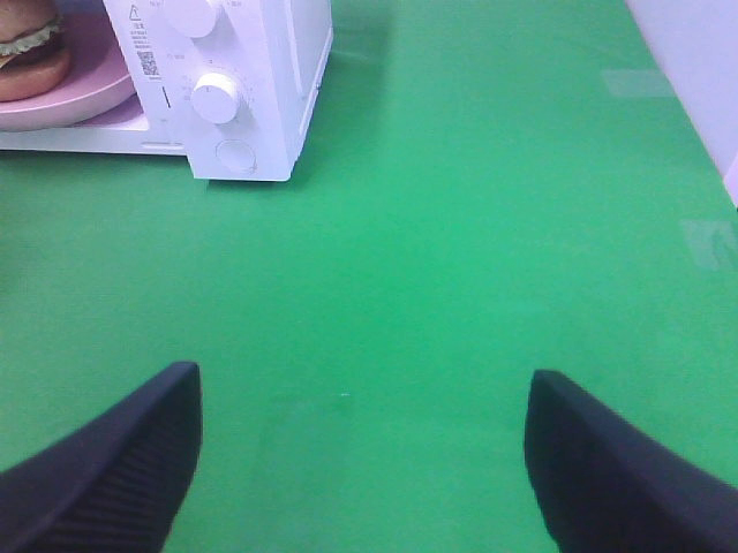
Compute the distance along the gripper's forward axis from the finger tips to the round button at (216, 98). Still 0.367m.
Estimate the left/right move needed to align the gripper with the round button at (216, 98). For the round button at (216, 98): 0.112m left.
